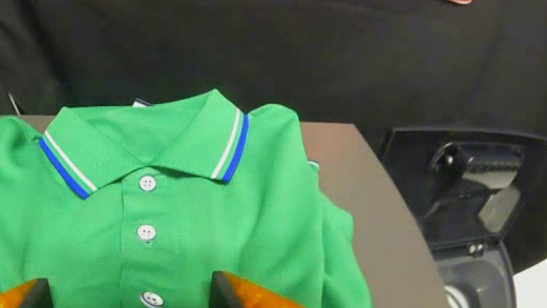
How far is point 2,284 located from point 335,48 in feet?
2.809

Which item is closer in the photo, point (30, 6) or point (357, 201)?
point (357, 201)

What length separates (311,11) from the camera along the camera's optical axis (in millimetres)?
767

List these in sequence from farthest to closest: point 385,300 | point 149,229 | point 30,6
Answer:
point 30,6 > point 385,300 > point 149,229

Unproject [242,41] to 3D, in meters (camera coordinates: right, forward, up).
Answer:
(-0.060, 0.797, 0.308)

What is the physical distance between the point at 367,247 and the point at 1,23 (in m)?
1.019

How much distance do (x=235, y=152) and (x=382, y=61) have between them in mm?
755

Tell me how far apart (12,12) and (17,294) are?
3.149 ft

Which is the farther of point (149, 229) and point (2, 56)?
point (2, 56)

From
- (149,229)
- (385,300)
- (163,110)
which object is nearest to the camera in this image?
(149,229)

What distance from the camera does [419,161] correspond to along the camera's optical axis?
1.419 ft

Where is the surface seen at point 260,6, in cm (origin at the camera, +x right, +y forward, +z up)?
(-0.2, 74.8, 38.8)

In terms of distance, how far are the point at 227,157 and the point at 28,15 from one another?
0.867m

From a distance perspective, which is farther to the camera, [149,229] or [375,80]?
[375,80]

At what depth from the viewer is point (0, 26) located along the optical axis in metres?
0.665

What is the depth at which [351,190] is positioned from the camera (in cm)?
29.4

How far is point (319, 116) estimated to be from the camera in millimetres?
945

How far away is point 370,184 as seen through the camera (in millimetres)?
306

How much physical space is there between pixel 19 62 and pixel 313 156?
0.903m

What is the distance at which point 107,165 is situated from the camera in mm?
207

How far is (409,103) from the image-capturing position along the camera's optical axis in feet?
3.108

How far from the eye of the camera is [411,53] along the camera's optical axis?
33.76 inches

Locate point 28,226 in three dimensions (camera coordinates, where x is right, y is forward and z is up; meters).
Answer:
(-0.141, 0.162, -0.052)
